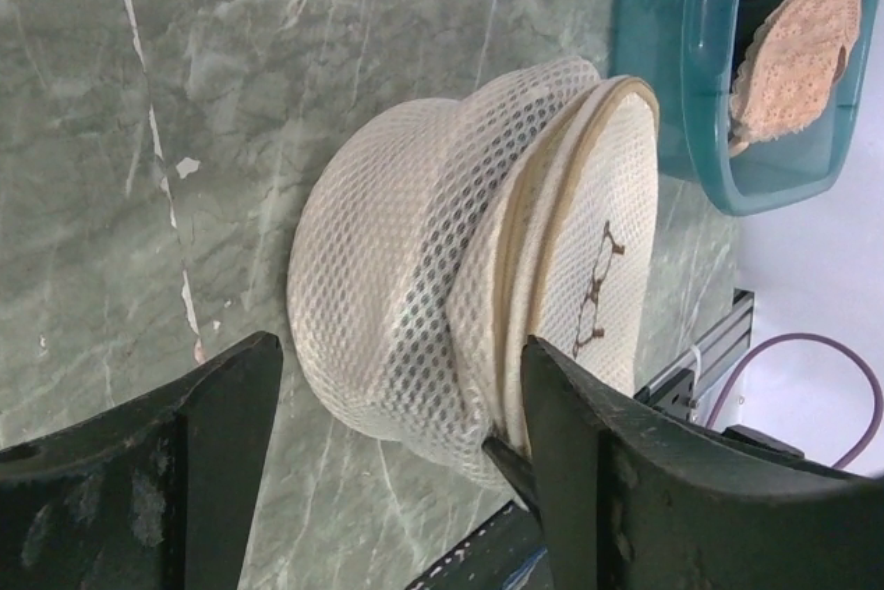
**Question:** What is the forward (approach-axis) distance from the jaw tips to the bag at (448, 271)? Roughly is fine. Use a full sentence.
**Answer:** Projected onto the approach axis, the distance from the fingertips to the bag at (448, 271) comes to 4 cm.

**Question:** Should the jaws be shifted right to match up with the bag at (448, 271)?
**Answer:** yes

